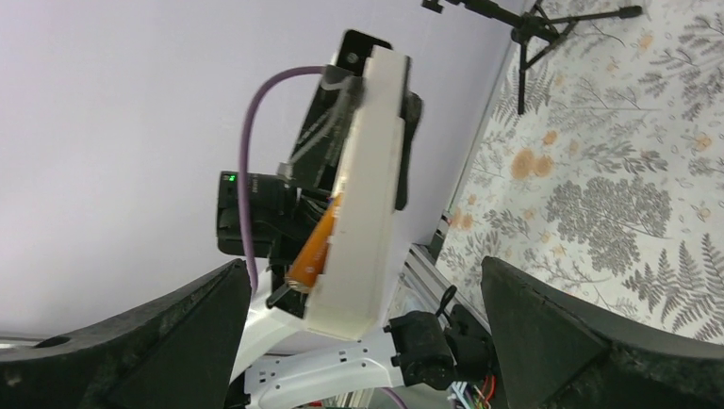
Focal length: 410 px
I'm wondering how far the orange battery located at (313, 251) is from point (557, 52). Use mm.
552 millimetres

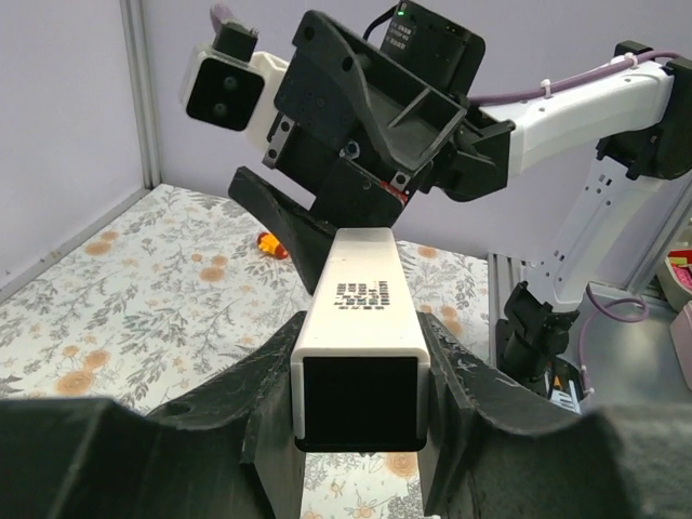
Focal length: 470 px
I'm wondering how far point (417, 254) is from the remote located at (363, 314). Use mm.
814 millimetres

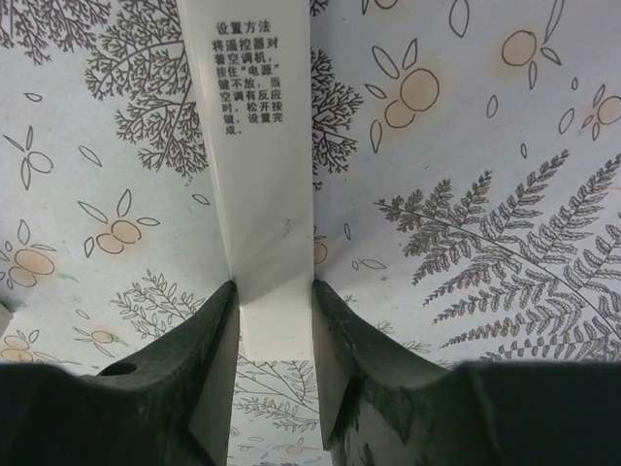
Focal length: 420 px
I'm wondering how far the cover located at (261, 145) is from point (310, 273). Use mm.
50 millimetres

